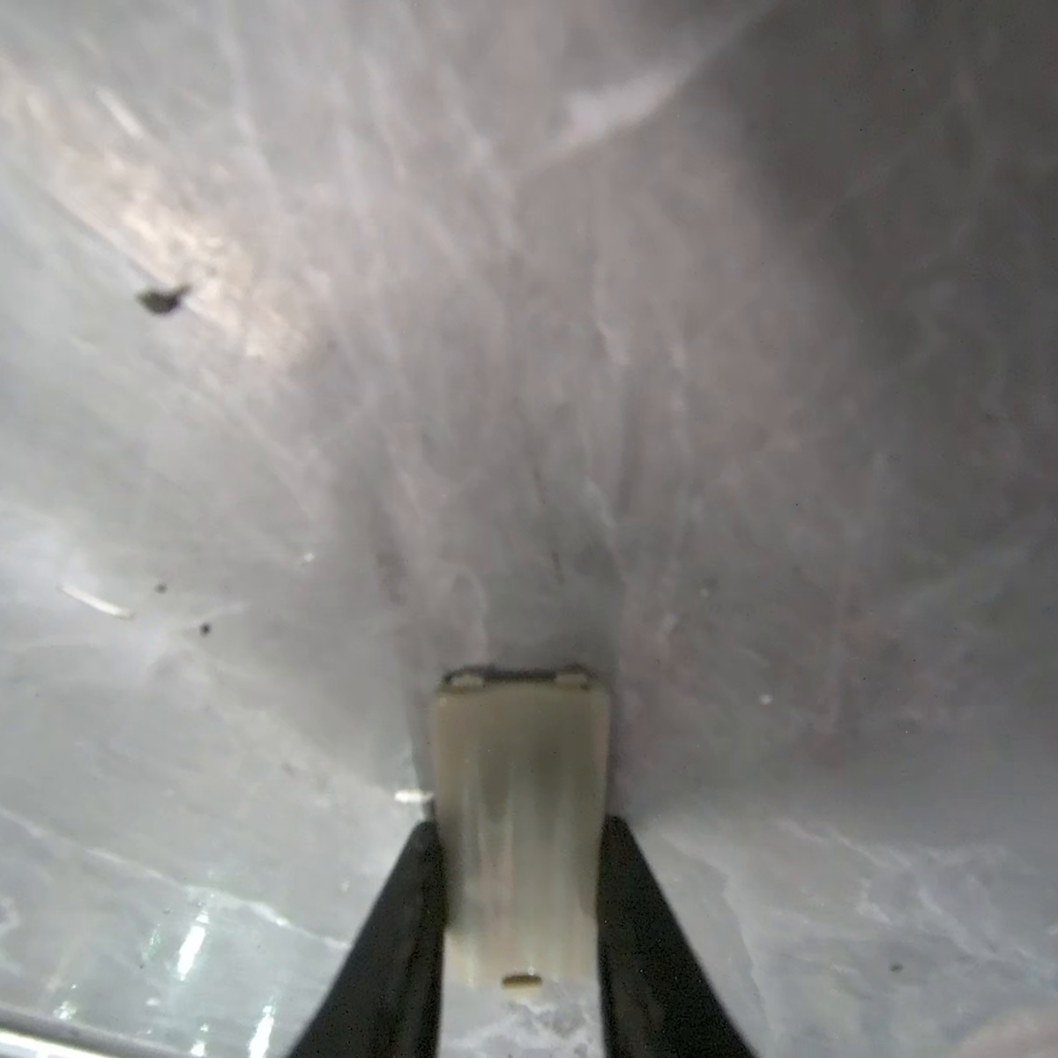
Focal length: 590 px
How wide is the small beige plastic cover plate seen at <516, 733> from the gripper's point of view? In mm, please.
Answer:
24 millimetres
How far back from the lens is the small beige plastic cover plate seen at <516, 733>? In mm, please.
Answer:
80 millimetres
